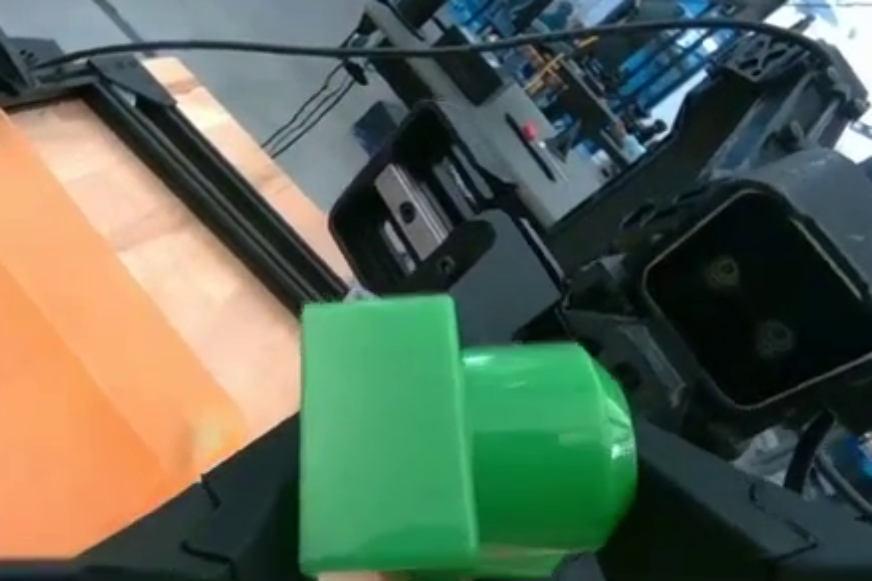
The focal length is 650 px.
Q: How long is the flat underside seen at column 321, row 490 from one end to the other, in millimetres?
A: 30 millimetres, roughly.
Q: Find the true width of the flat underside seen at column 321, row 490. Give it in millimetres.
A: About 18 millimetres across.
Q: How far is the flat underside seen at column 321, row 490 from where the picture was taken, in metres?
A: The camera is 0.070 metres from the flat underside seen at column 321, row 490.
